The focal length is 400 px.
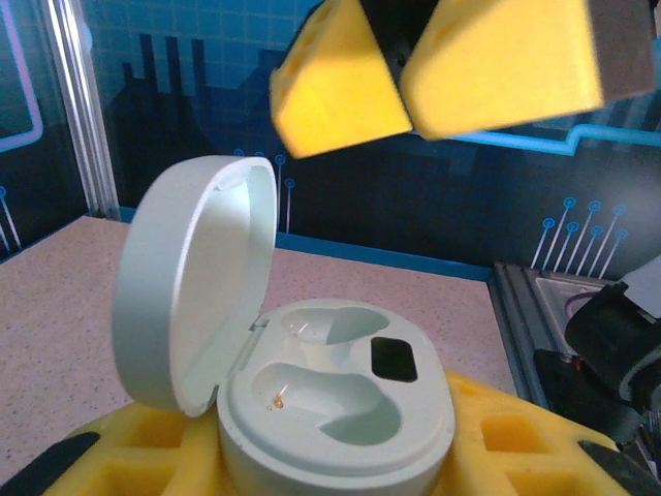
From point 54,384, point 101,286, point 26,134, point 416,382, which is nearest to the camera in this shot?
point 416,382

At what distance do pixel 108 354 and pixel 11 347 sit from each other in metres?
0.105

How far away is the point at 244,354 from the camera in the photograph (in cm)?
7.1

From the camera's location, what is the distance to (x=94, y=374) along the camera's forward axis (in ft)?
1.363

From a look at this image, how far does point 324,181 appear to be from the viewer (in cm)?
67.3

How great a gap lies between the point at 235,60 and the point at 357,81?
0.542 metres

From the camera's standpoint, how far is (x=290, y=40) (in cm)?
58.0

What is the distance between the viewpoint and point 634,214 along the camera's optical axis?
0.601m

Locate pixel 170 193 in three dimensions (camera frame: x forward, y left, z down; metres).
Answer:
(0.052, 0.021, -0.007)

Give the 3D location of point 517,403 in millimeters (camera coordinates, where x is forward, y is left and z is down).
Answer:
(69, -33, 27)

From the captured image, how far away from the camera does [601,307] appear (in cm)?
34.8

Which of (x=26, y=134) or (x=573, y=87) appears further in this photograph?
(x=26, y=134)

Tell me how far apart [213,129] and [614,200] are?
638mm

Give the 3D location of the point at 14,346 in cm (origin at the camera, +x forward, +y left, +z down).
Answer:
(43.8, 34.8, 10.9)

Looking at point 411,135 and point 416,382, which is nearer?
point 416,382

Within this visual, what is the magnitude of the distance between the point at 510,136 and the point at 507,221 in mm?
136

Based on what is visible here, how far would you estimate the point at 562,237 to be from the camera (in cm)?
63.8

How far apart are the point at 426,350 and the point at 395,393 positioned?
0.67 inches

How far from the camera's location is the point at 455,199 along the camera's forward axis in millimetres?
644

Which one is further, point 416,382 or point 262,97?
point 262,97

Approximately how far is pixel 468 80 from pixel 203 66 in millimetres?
636

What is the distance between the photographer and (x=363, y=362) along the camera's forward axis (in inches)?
2.79

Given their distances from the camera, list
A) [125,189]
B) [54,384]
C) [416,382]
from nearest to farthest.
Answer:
[416,382]
[54,384]
[125,189]
